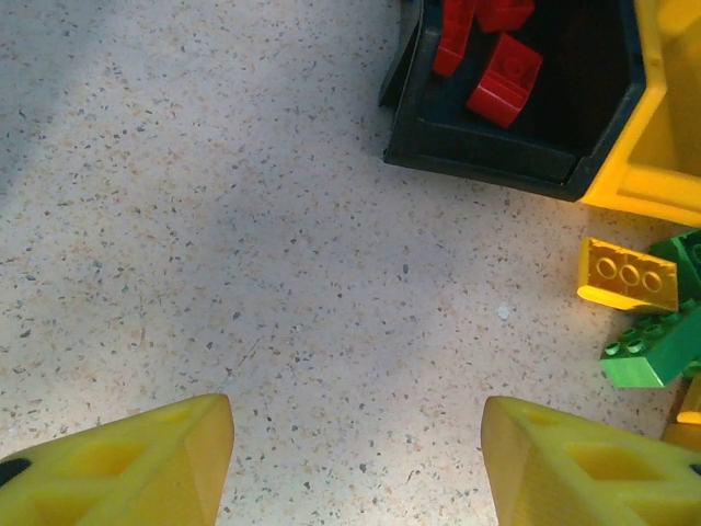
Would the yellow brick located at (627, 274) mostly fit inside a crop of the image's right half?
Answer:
Yes
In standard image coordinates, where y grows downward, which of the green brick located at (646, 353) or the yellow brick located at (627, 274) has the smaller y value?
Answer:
The yellow brick
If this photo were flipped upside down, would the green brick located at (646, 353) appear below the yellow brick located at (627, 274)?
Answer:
No
